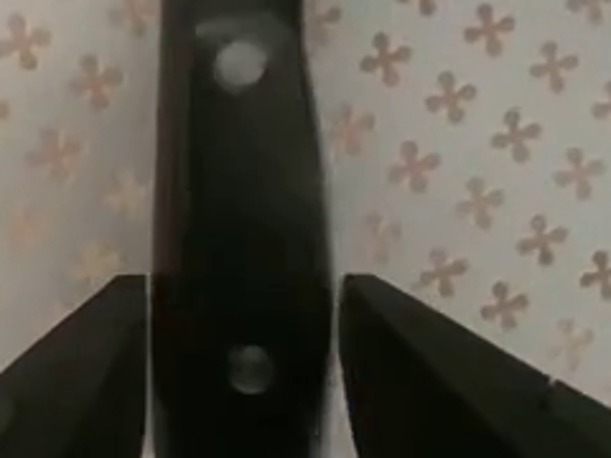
measured depth of the black-handled knife at column 250, row 85 ... 9 cm
lens-to-point at column 138, row 44 distance ... 11 cm
deeper object, the point at column 594, row 410 vs the point at column 515, row 95 ... the point at column 515, row 95
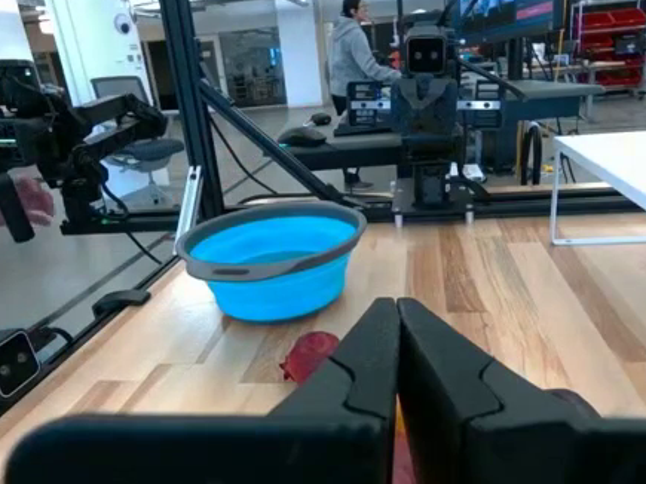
measured depth of the point at column 25, row 361 ... 44 cm
lens-to-point at column 208, row 2 distance ... 434 cm
deeper object, the point at column 272, row 175 vs the point at column 324, row 254 ... the point at column 272, row 175
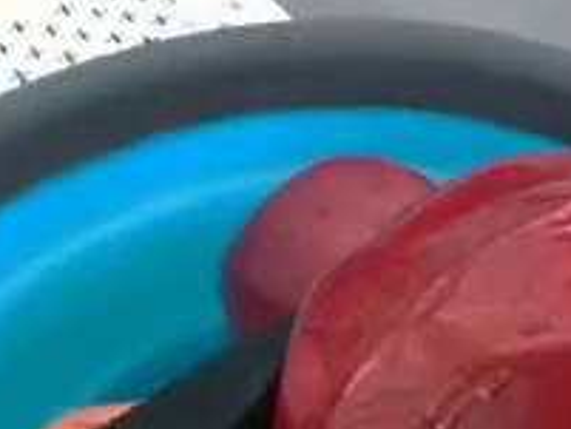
measured depth of the point at column 546, row 242 ... 8 cm
lens-to-point at column 231, row 186 distance ... 19 cm
deeper object, the point at column 419, row 413 vs the point at column 7, row 63 ... the point at column 7, row 63
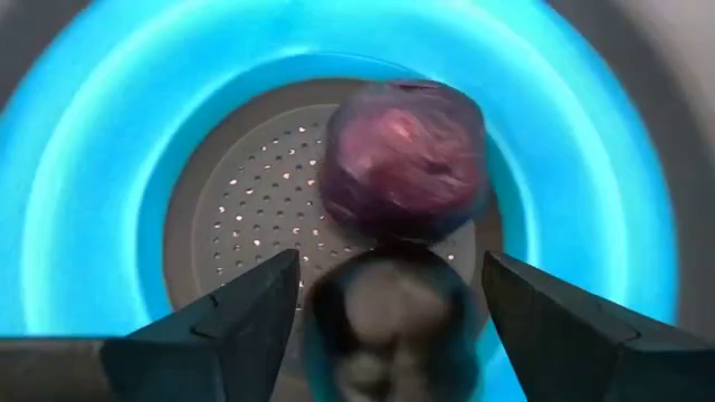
measured depth of the point at column 559, row 361 ... 7 cm
lens-to-point at column 238, row 344 distance ... 7 cm
